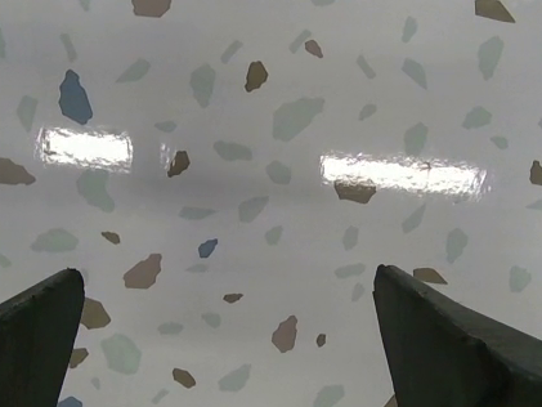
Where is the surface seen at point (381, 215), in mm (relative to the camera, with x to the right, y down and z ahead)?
(49, 5, 226)

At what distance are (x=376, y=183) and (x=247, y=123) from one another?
0.205ft

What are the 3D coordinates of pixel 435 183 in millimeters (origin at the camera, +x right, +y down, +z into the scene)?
(73, -9, 223)

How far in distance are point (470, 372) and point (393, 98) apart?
142 millimetres

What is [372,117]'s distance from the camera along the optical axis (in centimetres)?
21.1

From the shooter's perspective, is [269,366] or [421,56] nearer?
[421,56]

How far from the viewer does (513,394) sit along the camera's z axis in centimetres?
7.4

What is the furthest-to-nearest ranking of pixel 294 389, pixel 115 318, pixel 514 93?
pixel 294 389
pixel 115 318
pixel 514 93

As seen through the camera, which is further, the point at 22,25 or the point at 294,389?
the point at 294,389

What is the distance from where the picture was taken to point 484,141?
21.8 centimetres

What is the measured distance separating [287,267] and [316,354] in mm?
51

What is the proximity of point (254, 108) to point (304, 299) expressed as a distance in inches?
3.66

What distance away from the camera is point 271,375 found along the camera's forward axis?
0.252 metres

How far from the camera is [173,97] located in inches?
7.94

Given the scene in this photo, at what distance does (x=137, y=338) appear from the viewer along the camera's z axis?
24.0cm

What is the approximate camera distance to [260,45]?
7.77 inches

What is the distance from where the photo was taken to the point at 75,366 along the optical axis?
0.797 ft

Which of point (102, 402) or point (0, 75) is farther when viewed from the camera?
point (102, 402)

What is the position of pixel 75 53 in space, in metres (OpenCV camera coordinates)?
(-0.077, -0.059, 0.193)

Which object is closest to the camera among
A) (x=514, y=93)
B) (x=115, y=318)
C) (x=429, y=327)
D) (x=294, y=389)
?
(x=429, y=327)

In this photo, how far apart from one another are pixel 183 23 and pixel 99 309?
13.4cm

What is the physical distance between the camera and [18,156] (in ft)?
0.674

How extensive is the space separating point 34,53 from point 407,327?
0.169 m
